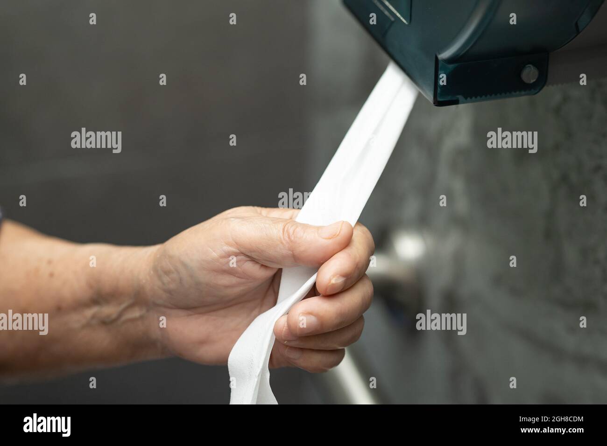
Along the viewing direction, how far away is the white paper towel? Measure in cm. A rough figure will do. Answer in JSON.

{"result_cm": 55}

